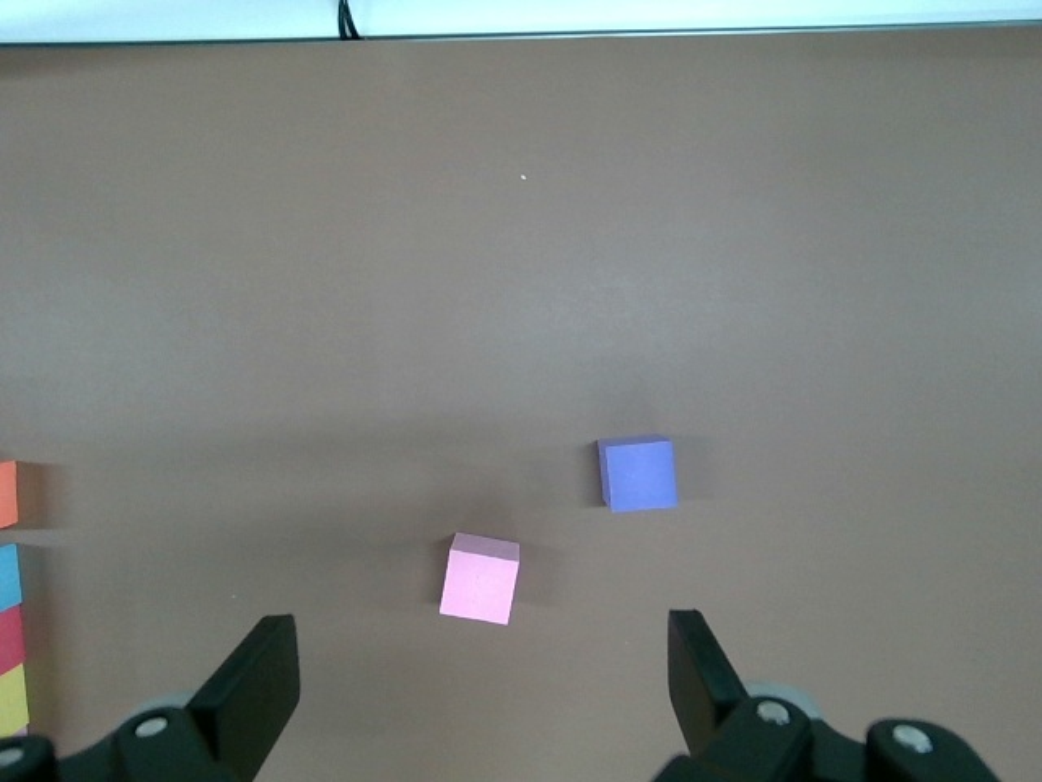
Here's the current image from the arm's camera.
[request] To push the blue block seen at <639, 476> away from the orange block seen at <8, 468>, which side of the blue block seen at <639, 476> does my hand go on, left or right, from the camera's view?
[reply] left
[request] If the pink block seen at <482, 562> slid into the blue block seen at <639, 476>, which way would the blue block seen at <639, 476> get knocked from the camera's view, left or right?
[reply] right
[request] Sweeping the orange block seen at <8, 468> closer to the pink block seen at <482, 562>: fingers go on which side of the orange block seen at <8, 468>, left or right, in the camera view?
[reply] left
